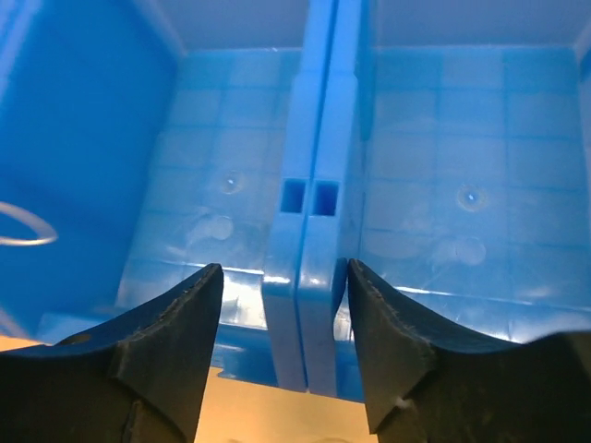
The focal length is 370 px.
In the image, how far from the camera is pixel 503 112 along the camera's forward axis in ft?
0.74

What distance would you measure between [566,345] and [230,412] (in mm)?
207

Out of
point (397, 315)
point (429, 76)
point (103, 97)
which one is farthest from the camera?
point (429, 76)

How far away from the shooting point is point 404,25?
0.23m

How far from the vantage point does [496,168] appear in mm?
218

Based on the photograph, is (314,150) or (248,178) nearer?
(314,150)

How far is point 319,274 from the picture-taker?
10.8 centimetres

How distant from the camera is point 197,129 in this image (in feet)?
0.86

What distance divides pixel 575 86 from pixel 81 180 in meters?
0.30

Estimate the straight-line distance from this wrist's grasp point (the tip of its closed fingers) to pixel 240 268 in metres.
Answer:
0.08

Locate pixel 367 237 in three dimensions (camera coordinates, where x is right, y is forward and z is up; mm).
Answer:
(42, 219, -8)

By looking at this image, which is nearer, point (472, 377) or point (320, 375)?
point (472, 377)

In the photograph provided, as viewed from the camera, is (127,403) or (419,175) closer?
(127,403)

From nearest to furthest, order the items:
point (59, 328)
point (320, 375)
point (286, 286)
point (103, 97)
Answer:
point (286, 286) → point (320, 375) → point (59, 328) → point (103, 97)

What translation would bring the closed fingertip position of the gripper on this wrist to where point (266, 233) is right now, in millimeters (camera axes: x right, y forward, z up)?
(-14, 80, 14)

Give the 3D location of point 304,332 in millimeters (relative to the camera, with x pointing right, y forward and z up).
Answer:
(2, 120, -36)

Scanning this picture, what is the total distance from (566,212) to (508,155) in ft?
0.15

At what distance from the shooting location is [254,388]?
0.21 meters

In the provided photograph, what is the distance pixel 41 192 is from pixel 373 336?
17.3 centimetres

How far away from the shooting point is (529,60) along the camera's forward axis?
0.23 m

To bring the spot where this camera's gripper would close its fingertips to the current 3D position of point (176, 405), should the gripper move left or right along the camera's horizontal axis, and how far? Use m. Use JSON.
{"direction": "left", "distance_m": 0.026}

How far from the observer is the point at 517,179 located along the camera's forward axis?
8.39 inches

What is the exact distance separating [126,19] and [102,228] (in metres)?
0.13

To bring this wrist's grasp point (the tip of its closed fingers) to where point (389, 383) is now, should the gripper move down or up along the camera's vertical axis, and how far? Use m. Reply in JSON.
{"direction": "down", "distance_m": 0.018}

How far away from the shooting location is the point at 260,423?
201mm

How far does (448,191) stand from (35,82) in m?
0.23

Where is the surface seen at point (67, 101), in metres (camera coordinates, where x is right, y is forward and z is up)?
(-0.121, 0.190, 0.065)
